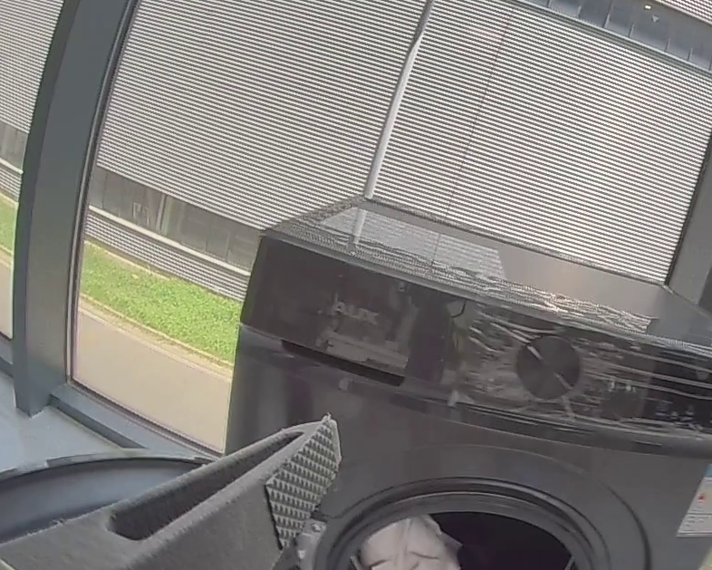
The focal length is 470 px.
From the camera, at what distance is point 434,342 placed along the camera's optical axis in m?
0.434

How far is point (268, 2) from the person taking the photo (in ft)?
3.164

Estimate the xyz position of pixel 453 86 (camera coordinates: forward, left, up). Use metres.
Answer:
(0.886, -0.178, 0.395)

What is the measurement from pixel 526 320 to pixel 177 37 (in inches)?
41.48

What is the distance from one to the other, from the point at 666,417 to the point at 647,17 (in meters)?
0.812

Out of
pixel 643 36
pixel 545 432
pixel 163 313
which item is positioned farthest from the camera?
pixel 163 313

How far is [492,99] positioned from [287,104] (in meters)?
0.441

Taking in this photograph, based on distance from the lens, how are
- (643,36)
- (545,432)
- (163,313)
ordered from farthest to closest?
(163,313) → (643,36) → (545,432)

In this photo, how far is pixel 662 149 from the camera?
2.604 ft

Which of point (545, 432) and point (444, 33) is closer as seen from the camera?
point (545, 432)

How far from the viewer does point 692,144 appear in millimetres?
771

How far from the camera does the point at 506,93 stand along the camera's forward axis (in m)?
0.859

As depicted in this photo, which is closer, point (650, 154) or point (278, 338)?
point (278, 338)

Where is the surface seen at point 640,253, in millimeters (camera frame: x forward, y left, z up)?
(863, -581, 50)

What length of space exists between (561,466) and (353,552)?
10.55 inches

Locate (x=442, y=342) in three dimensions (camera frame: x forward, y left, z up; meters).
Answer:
(0.433, -0.075, -0.053)

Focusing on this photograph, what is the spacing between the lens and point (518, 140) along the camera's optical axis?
2.868 feet

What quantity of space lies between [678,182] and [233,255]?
3.325 feet

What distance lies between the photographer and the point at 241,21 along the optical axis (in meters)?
0.995

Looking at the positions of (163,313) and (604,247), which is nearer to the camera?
(604,247)

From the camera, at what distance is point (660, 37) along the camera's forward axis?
2.404ft

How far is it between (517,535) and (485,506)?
185mm

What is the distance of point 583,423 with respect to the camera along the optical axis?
1.415 feet
